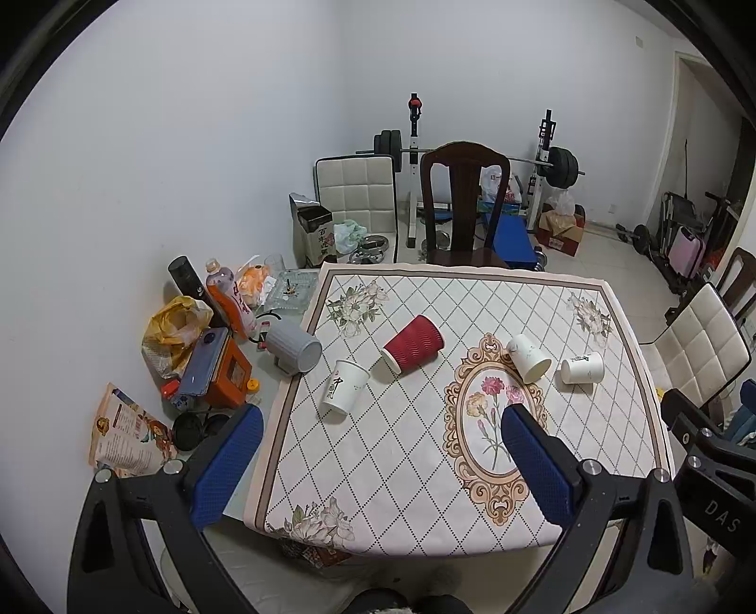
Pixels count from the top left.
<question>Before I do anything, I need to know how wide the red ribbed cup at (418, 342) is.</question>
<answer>about 8 cm</answer>
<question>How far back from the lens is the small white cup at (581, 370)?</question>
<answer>about 50 cm</answer>
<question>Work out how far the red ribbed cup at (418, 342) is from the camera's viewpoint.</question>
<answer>about 57 cm</answer>
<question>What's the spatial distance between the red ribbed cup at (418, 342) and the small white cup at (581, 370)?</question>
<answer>about 36 cm</answer>
